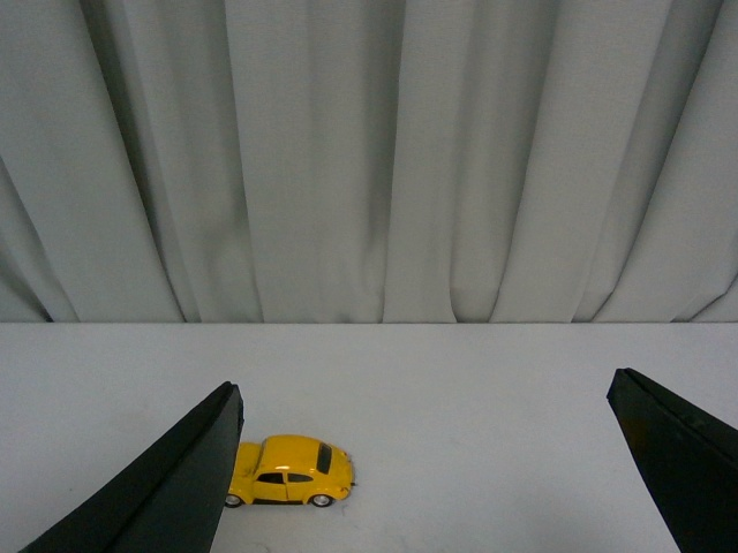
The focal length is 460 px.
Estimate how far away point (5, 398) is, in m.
0.48
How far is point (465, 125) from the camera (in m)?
0.43
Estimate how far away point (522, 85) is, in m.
0.42
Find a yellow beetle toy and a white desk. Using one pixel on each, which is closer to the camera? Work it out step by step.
Yellow beetle toy: at (290, 470), depth ≈ 33.9 cm
White desk: at (519, 381), depth ≈ 49.2 cm
Comparison: 33.9 < 49.2
Closer: yellow beetle toy
